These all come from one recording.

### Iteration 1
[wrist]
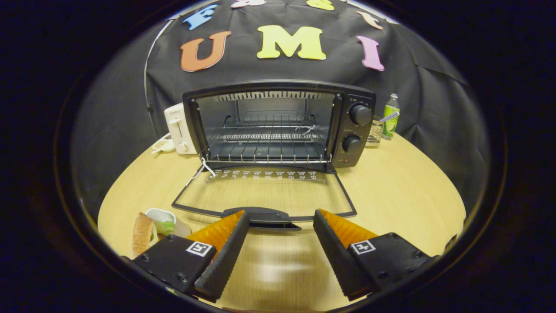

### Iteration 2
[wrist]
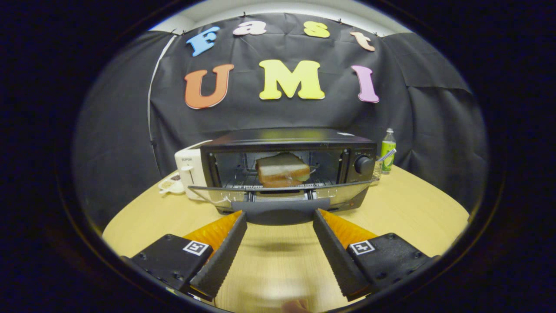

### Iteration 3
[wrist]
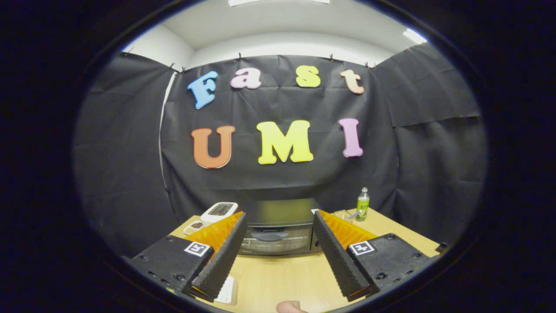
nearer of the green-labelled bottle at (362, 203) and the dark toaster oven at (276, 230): The dark toaster oven.
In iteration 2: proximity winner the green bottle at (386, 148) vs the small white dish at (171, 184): The small white dish.
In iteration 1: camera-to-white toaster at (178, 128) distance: 272 millimeters.
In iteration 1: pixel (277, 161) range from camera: 257 millimeters.
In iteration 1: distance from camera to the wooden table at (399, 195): 200 millimeters.
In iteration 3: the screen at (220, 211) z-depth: 510 millimeters.
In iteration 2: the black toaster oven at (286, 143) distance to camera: 217 millimeters.
